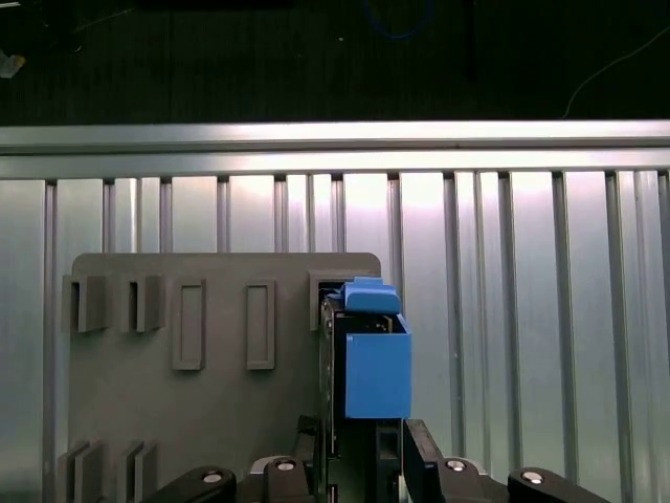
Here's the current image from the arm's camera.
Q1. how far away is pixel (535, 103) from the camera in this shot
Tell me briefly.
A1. 112.9 cm.

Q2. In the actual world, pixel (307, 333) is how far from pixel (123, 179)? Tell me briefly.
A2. Roughly 16.5 cm in a straight line.

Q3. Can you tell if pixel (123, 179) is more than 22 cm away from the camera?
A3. Yes

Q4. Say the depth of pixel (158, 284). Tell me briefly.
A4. The depth is 26.8 cm.

